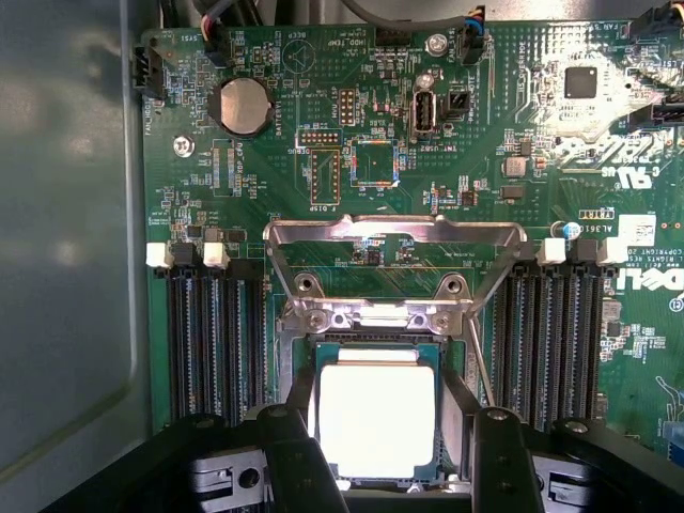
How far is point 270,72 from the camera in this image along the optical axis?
15.5 cm

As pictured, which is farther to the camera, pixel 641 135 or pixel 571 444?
pixel 641 135

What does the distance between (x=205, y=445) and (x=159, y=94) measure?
127 millimetres

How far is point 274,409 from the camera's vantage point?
0.354 feet

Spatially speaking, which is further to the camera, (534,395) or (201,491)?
(534,395)

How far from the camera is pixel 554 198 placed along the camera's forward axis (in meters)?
0.153

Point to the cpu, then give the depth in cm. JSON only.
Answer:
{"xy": [377, 420], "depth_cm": 14.0}

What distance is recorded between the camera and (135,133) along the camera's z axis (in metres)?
0.157

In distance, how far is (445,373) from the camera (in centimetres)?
14.3

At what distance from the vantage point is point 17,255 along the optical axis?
107mm

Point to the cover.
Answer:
(395, 229)

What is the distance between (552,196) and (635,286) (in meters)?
0.046

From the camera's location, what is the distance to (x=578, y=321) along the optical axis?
0.152 m

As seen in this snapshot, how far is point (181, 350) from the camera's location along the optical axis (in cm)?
16.1

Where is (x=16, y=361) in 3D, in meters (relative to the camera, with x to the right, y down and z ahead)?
(-0.083, 0.026, 0.106)

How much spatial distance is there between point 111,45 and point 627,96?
0.183m

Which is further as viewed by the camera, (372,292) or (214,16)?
(372,292)

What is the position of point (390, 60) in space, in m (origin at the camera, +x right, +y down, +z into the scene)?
(0.018, -0.073, 0.152)

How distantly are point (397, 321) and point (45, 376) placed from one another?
0.110m
